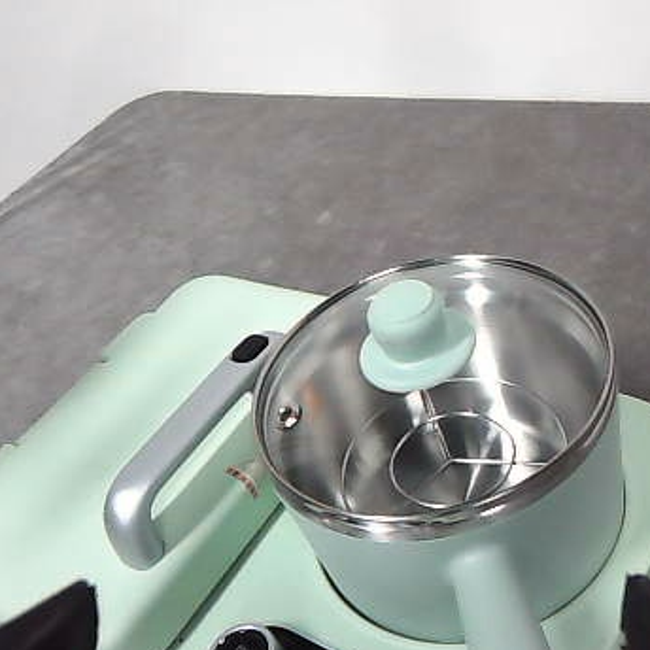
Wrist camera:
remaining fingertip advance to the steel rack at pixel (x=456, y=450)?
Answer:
24.3cm.
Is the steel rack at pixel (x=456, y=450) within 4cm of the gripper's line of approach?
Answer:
No.
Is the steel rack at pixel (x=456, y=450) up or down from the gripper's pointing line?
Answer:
Down.
